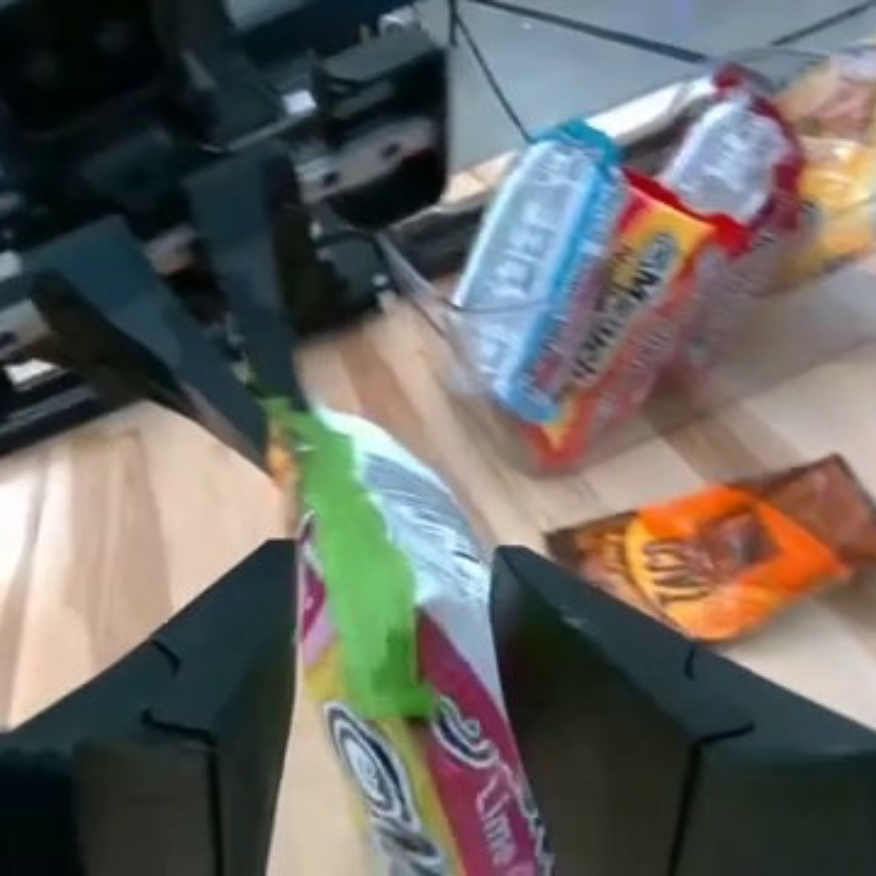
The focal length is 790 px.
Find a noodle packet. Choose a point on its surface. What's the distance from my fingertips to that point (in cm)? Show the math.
Where the fingertips would meet: pixel (400, 576), depth ≈ 10.9 cm
Noodle packet: pixel (526, 290), depth ≈ 35.7 cm
Forward = object depth − fingertip depth = 35.7 − 10.9 = 24.8 cm
Right of the fingertips ≈ 8.1 cm
Down from the fingertips ≈ -8.7 cm
Total distance = √(forward² + right² + down²) = √(24.8² + 8.1² + (-8.7)²) = 27.5 cm
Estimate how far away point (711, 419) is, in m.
0.390
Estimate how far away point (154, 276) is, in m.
0.194
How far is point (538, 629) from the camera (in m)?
0.086
